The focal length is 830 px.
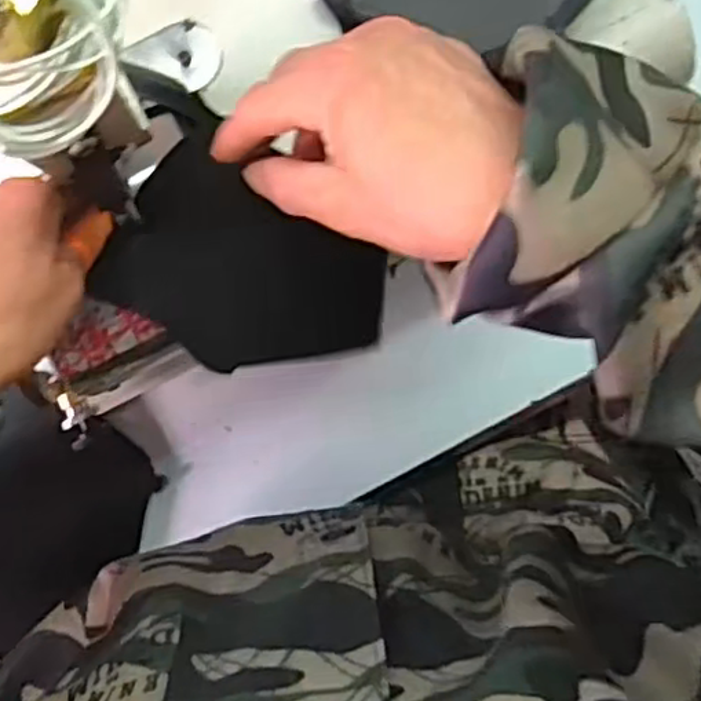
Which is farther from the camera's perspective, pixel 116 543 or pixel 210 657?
pixel 116 543

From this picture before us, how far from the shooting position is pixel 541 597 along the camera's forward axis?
350 millimetres

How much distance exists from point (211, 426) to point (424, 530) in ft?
0.50

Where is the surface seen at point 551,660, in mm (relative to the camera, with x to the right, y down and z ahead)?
(63, 100, 312)

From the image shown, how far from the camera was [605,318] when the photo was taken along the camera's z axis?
0.822ft

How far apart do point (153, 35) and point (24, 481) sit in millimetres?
287

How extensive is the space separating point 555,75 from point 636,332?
79 mm

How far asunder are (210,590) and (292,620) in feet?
0.18

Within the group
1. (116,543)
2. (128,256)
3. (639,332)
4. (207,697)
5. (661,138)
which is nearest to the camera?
(639,332)

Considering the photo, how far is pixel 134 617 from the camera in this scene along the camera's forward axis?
391 mm

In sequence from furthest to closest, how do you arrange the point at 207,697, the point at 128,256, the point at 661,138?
the point at 128,256 → the point at 207,697 → the point at 661,138

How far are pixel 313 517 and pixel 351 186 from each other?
232mm

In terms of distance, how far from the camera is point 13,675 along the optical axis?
1.405 feet

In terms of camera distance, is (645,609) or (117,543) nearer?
(645,609)

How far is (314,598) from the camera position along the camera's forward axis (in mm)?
386

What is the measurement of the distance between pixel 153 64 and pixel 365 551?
0.819 feet

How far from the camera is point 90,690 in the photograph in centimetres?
35.2

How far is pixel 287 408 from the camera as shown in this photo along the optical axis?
0.54m

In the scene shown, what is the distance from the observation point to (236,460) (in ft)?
1.75

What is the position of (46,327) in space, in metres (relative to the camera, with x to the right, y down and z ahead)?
(-0.117, -0.008, 0.305)

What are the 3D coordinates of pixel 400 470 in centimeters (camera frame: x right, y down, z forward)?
(2.8, 7.4, 56.3)

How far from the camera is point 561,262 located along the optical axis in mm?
247

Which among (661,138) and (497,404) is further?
(497,404)
